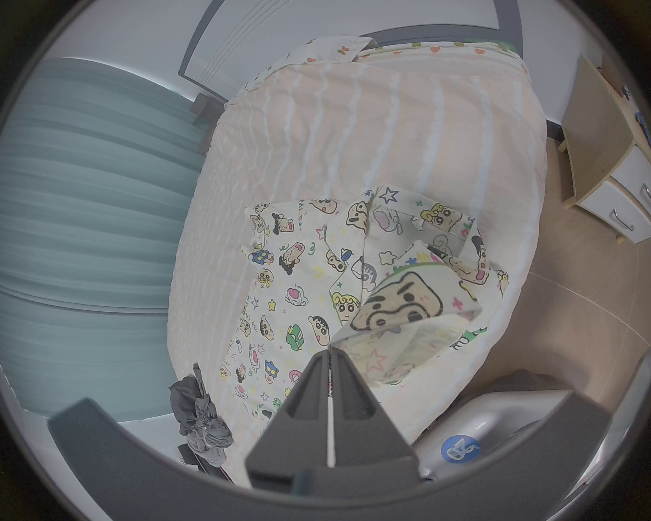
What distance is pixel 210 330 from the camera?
53.1 centimetres

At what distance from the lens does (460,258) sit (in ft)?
0.543

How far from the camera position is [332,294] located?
9.91 inches

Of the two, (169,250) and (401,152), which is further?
(169,250)

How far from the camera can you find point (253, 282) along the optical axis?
14.74 inches

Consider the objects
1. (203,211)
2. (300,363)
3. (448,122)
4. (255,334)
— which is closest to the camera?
(448,122)

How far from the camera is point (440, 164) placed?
0.197 meters

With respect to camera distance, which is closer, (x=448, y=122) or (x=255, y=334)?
(x=448, y=122)

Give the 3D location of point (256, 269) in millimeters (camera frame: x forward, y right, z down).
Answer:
(385, -157, 19)

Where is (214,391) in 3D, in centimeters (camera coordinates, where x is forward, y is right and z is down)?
(50.3, -42.3, 50.0)

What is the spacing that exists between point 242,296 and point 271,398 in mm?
250

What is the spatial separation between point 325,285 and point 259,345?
0.225 m

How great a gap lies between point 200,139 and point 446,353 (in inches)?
74.08

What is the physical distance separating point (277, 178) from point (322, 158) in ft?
0.440

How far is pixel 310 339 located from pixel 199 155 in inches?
66.07

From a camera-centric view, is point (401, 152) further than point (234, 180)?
No

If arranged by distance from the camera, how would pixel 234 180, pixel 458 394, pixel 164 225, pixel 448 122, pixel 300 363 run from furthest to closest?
pixel 164 225 → pixel 234 180 → pixel 300 363 → pixel 448 122 → pixel 458 394

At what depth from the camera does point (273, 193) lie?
1.277 ft

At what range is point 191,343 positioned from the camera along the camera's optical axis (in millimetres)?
666

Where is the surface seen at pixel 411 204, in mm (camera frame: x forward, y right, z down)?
(210, 113, -73)

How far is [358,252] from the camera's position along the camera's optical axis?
242 mm

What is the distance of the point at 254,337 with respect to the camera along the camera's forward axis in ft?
1.204

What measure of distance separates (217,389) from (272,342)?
43.6cm
